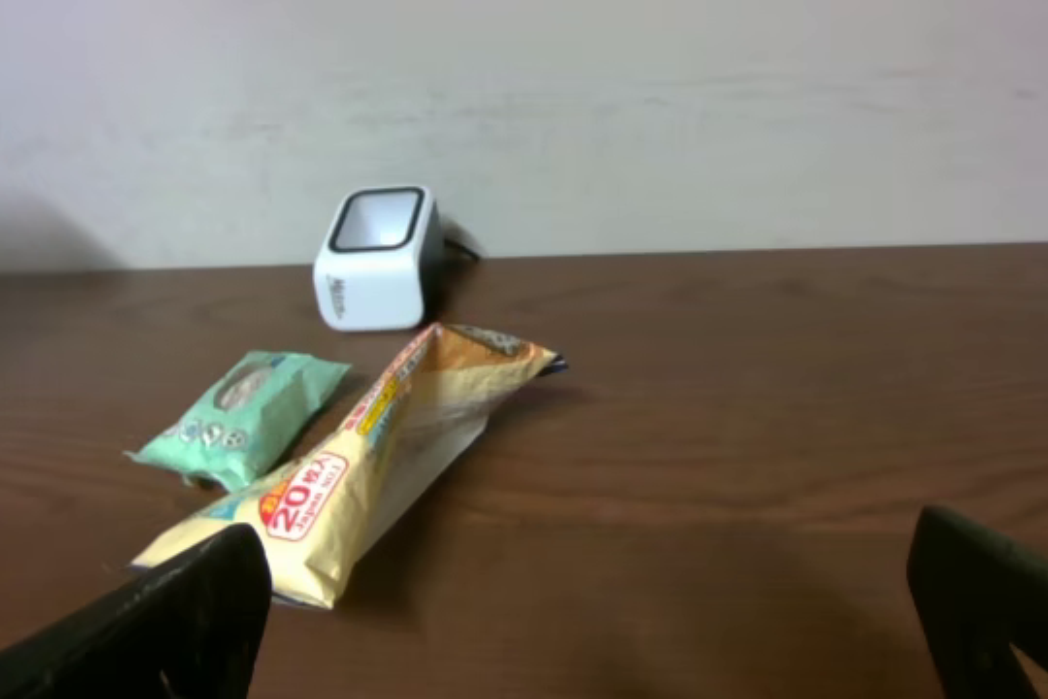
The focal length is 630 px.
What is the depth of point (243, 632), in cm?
8.6
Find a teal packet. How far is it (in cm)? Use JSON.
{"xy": [229, 435], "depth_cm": 35.9}
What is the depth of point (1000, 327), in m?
0.444
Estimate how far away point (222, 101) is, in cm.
58.9
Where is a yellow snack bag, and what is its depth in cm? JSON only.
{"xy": [321, 507], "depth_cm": 24.7}
